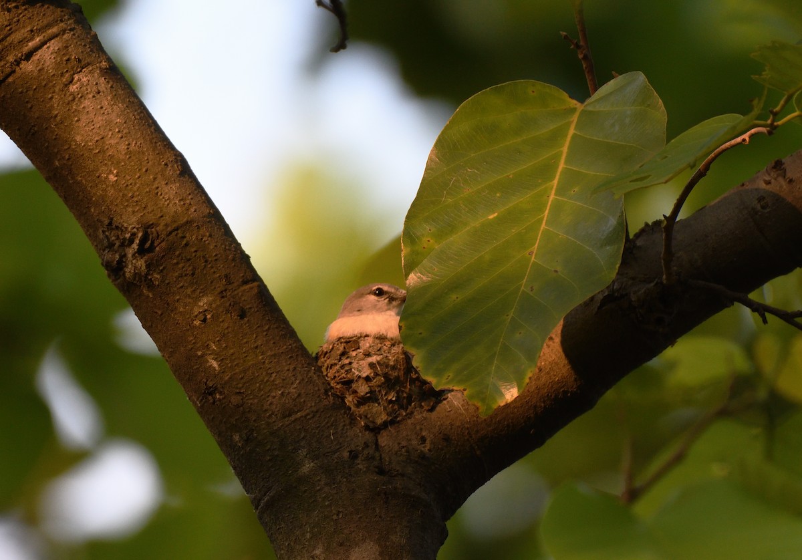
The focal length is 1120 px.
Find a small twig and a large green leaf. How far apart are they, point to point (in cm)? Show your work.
Small twig: pixel (687, 192), depth ~ 41.9 cm
Large green leaf: pixel (516, 226), depth ~ 44.5 cm
Offset across the image ~ 6.2 cm
Depth offset = 44.5 - 41.9 = 2.6 cm
Total distance = sqrt(offset across the image**2 + depth offset**2) = sqrt(6.2**2 + 2.6**2) = 6.7 cm
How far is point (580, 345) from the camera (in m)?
0.468
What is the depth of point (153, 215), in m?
0.481
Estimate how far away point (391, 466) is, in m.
0.466
